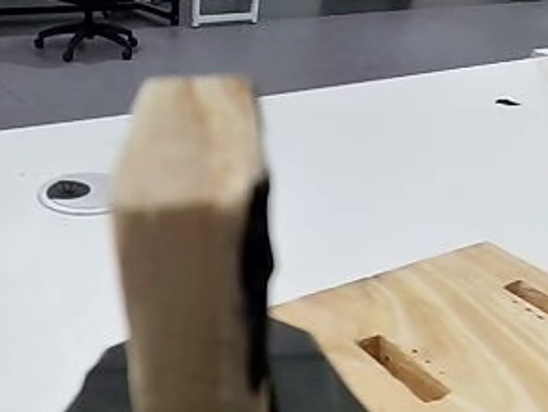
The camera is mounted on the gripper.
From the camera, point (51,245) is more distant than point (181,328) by 25.7 cm.
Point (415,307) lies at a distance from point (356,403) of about 17.0 cm.
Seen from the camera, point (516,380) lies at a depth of 19.8 cm.
